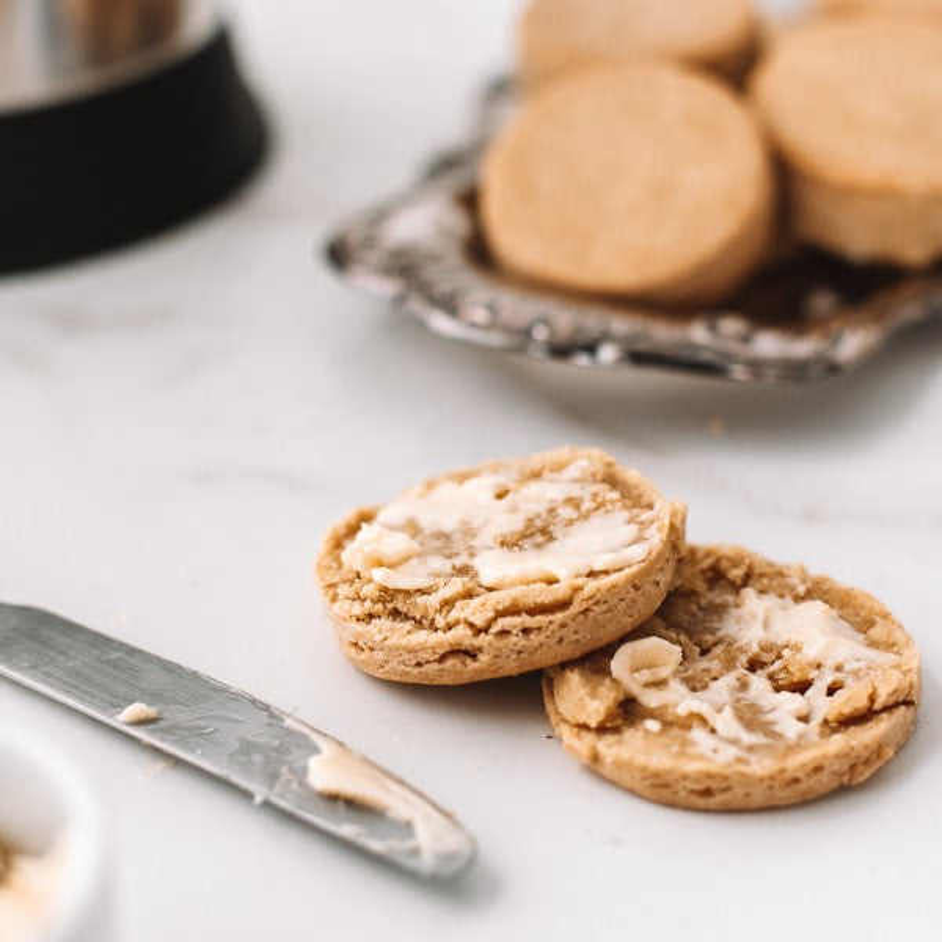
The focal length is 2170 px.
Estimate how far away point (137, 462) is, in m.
0.466
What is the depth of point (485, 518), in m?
0.390
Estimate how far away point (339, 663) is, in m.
0.394
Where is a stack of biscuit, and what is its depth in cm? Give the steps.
Location: (624, 631)
Edges: (336, 528), (911, 730)
Span in pixels = sqrt((911 - 336)^2 + (730 - 528)^2) = 609 px
Real span ≈ 10.4 cm
Depth = focal length * real span / span in pixels = 2170 * 10.4 / 609 = 37.1 cm
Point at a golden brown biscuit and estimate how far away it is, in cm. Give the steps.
Location: (741, 688)
Edges: (550, 716), (917, 663)
Span in pixels = sqrt((917 - 550)^2 + (716 - 663)^2) = 371 px
Real span ≈ 6.2 cm
Depth = focal length * real span / span in pixels = 2170 * 6.2 / 371 = 36.3 cm
